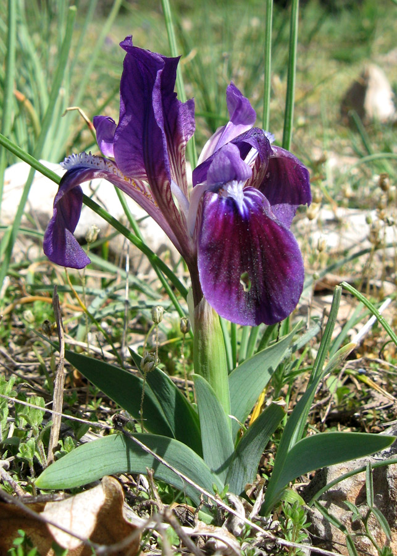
> How wide is the purple iris flower where the fingers would close on it? In cm, please.
approx. 7.1cm
> Along the viewing direction, how far away is the drooping purple fall petal seen at (x=73, y=203)? In cm, please.
approx. 21.7cm
> Wider than 4cm? I mean the upright purple standard petal seen at (x=155, y=131). (Y/N)
N
> Work out how long the upright purple standard petal seen at (x=155, y=131) is. In cm, please.
approx. 6.1cm
> Work out how far the purple iris flower is from the camera's viewpoint. In cm, please.
approx. 19.7cm
> Give me the depth of the green sheath at stem base. In cm, please.
approx. 21.2cm
